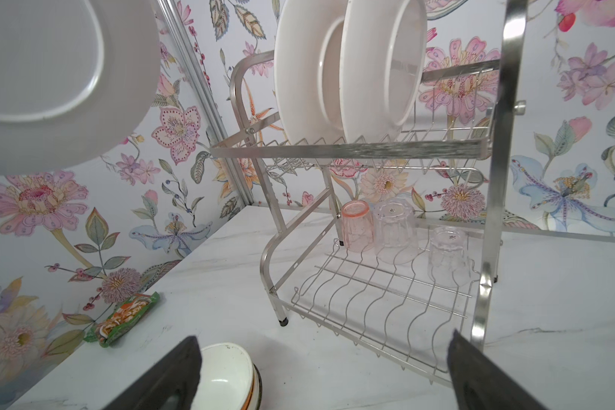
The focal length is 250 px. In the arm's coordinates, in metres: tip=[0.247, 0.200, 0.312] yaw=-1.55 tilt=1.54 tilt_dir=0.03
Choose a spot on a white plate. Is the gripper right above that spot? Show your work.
White plate: pixel (384, 25)
Spot straight below the gripper: below the image
Error right in the image ≈ 0.078 m
Error up in the image ≈ 0.178 m
Image right, in the arm's axes = (cos(yaw), sin(yaw)) = (cos(-1.55), sin(-1.55)) = (0.021, -1.000)
Image up, in the arm's axes = (-sin(yaw), cos(yaw)) = (1.000, 0.021)
Move = error right × image right + error up × image up = 0.078 × (0.021, -1.000) + 0.178 × (1.000, 0.021) = (0.180, -0.074) m
New position = tip + move = (0.247, 0.200) + (0.180, -0.074) = (0.427, 0.126) m
Distance to move = √(0.180² + (-0.074)²) = 0.195 m
Lined up (within 0.02 m)? 0.195 ≥ 0.02, so no
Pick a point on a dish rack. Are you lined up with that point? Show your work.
Dish rack: pixel (379, 303)
Spot straight below the gripper: below the image
Error right in the image ≈ 0.044 m
Error up in the image ≈ 0.265 m
Image right, in the arm's axes = (cos(yaw), sin(yaw)) = (cos(-1.55), sin(-1.55)) = (0.021, -1.000)
Image up, in the arm's axes = (-sin(yaw), cos(yaw)) = (1.000, 0.021)
Move = error right × image right + error up × image up = 0.044 × (0.021, -1.000) + 0.265 × (1.000, 0.021) = (0.266, -0.038) m
New position = tip + move = (0.247, 0.200) + (0.266, -0.038) = (0.513, 0.162) m
Distance to move = √(0.266² + (-0.038)²) = 0.269 m
Lined up (within 0.02 m)? 0.269 ≥ 0.02, so no
